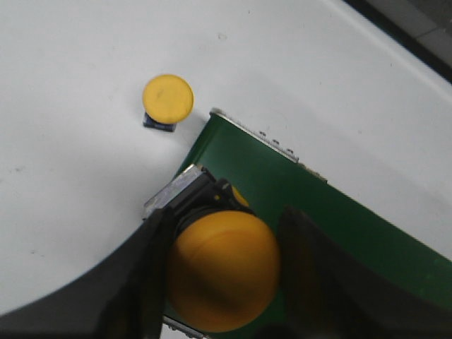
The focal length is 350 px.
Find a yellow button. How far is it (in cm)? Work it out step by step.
Position in the image: (168, 99)
Edges: (143, 98), (193, 98)
Size in pixels = 193 − 143 = 50 px
Physical size ≈ 3.8 cm
Distance = focal length × physical size ÷ size in pixels = 350 × 3.8 ÷ 50 = 26.6 cm
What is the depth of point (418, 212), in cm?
39.4
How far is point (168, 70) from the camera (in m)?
0.333
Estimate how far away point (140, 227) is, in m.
0.108
